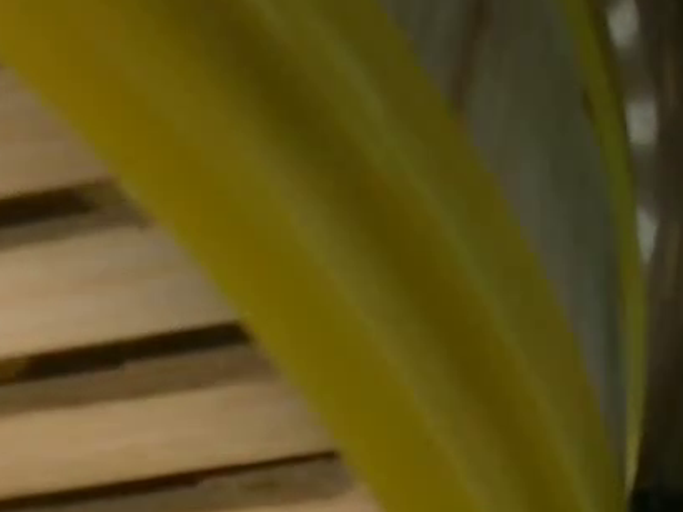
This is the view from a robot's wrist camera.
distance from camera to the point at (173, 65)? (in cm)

6.3 cm.

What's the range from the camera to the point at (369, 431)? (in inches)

2.8 in.

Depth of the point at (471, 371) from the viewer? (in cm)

7.2 cm.

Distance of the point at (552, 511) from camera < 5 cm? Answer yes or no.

No.

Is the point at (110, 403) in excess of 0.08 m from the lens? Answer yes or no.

Yes.

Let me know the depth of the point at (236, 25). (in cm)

6.3 cm.

